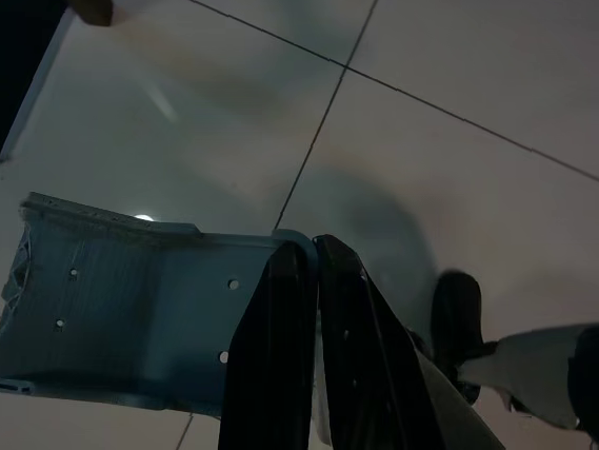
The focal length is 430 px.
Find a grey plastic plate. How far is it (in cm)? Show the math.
Pixel: (125, 307)
Edges: (134, 406), (160, 223)
Span in pixels = √((160 - 134)² + (406 - 223)²) = 185 px
True span ≈ 5.1 cm
Distance = focal length · true span / span in pixels = 430 · 5.1 / 185 = 11.9 cm
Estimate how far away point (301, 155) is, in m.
0.682
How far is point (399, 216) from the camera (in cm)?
67.8
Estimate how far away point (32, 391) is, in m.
0.114
